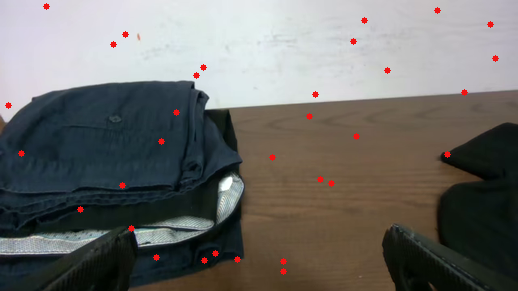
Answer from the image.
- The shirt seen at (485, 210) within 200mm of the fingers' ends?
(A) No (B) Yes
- A
